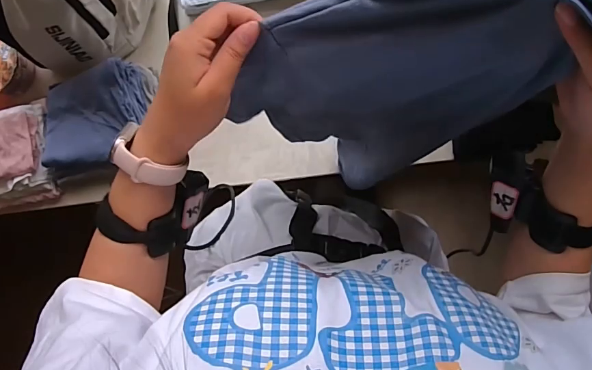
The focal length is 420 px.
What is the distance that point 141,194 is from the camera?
0.962ft

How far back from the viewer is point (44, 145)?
77.5cm

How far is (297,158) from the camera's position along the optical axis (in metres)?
0.876

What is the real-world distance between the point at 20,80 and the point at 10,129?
0.124 meters

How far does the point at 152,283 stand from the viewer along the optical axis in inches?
12.84

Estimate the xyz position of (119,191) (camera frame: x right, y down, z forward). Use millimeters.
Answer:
(-132, 5, 296)

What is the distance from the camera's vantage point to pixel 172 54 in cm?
25.8

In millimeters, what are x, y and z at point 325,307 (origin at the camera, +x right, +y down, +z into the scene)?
(18, 72, 241)

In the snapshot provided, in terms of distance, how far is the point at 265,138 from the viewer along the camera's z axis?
2.792 feet

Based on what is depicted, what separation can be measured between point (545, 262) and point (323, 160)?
59.8cm

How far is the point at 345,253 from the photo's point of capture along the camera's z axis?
39.9cm

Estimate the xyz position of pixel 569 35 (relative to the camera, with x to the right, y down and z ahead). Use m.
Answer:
(0.146, -0.078, 0.177)

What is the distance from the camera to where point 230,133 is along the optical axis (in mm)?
847

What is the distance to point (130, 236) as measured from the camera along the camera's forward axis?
0.306 metres

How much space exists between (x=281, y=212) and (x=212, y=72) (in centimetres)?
24.0
